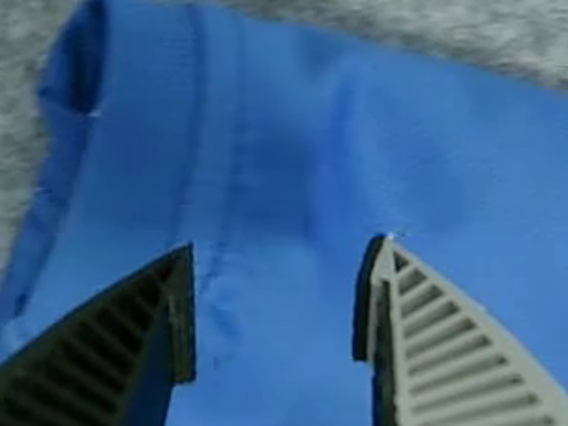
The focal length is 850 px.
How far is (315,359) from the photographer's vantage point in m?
0.17

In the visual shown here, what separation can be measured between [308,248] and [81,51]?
0.06 m

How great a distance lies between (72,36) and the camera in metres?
0.16

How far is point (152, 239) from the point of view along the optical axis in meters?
0.16

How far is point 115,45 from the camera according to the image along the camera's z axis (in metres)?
0.15

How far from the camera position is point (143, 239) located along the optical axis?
0.530 ft

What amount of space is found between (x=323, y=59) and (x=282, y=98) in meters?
0.01

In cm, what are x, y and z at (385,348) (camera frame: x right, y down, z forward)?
(1.2, 1.7, 10.9)

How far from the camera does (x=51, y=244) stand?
0.542 ft

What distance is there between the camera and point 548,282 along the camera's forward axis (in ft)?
0.56

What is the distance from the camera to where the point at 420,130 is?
0.16m

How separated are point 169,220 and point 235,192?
14mm

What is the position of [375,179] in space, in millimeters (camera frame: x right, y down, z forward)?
(17, -6, 163)

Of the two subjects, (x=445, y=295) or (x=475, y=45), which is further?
(x=475, y=45)

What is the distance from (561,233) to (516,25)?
4.1cm

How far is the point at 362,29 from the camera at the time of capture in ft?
0.55

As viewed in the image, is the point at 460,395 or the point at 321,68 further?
the point at 321,68

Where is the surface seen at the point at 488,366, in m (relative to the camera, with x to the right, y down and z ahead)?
(0.023, 0.017, 0.100)

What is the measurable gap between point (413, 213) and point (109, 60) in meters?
0.06

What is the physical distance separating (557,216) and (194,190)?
70mm
